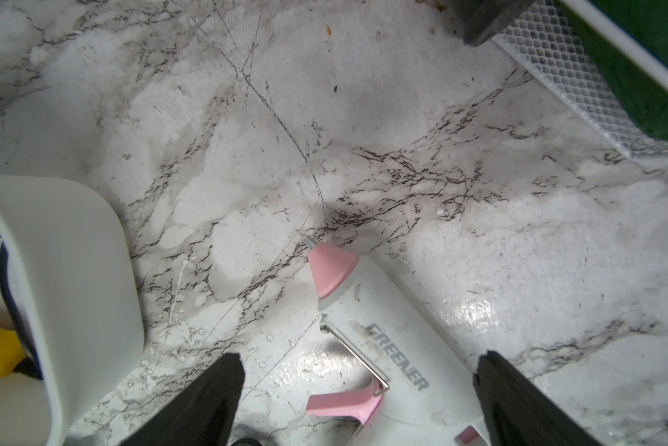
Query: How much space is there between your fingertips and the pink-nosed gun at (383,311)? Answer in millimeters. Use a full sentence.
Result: The pink-nosed gun at (383,311) is located 44 millimetres from the end effector's fingertips.
